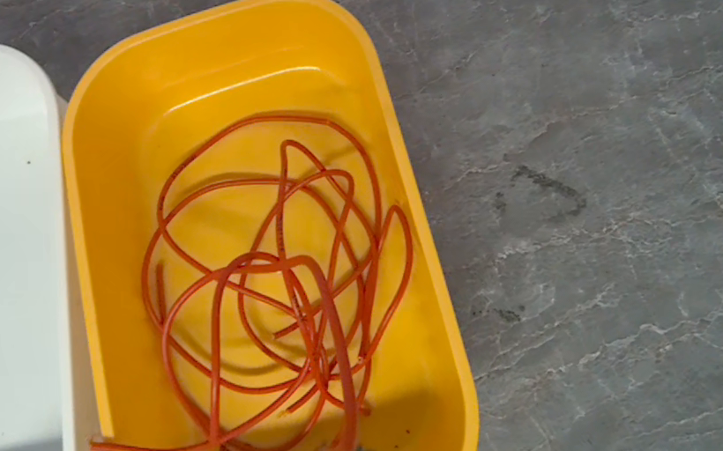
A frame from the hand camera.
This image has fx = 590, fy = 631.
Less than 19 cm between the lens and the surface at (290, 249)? no
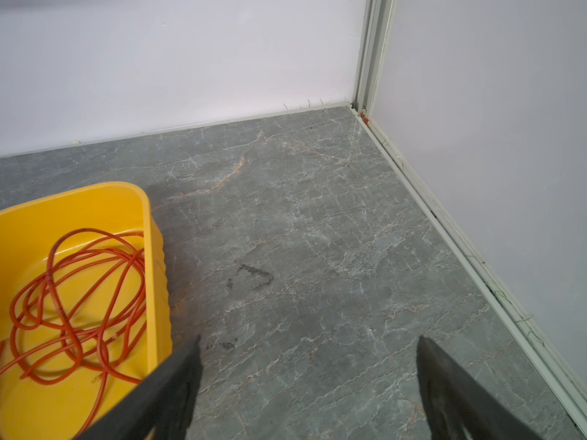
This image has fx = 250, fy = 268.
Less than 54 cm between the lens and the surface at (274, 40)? yes
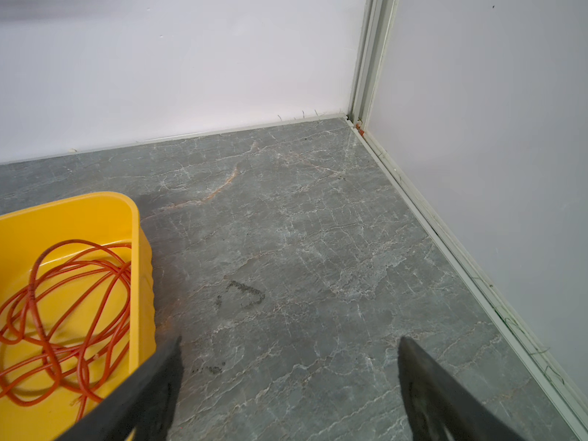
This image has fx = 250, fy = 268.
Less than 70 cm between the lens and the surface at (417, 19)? yes
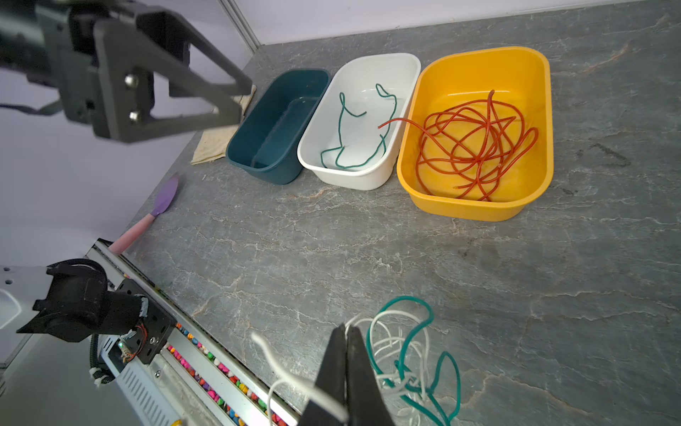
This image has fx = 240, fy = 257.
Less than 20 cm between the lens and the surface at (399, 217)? no
